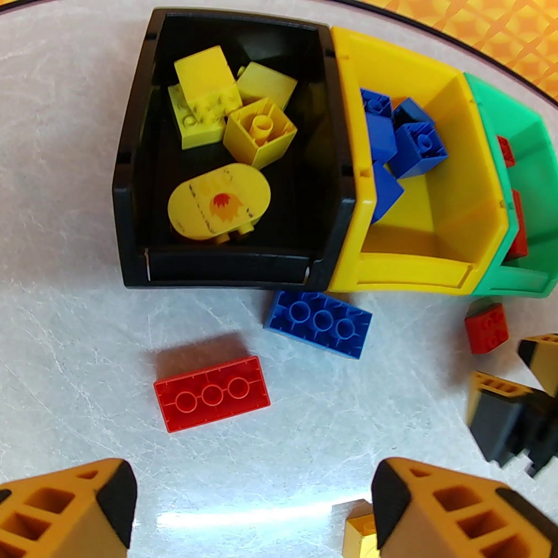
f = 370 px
How far apart sideways are the gripper tips and the yellow lego at 260,132, and in what direction?
1: 2.2 centimeters to the right 2: 2.2 centimeters to the left
=> 1
Relative to my fingertips, how far to the side is the black bin at 291,250?
1: 3.7 centimeters to the right 2: 3.7 centimeters to the left
=> 1
distance gripper fingertips→the blue brick at 315,318?
1: 15.1 centimeters 2: 5.6 centimeters 3: 9.2 centimeters 4: 24.9 centimeters
=> 1
Looking at the wrist feed, should the fingers be moved up or down to point at the yellow lego at 260,132?
1: down 2: up
=> 2
How far is the yellow bin at 436,241 laterally from where the fingertips are?
1: 16.9 centimeters to the left 2: 16.9 centimeters to the right
=> 2
Forward distance along the approach axis, fingertips to the black bin at 291,250?
1: 19.6 centimeters 2: 12.9 centimeters 3: 8.5 centimeters 4: 29.7 centimeters
=> 2
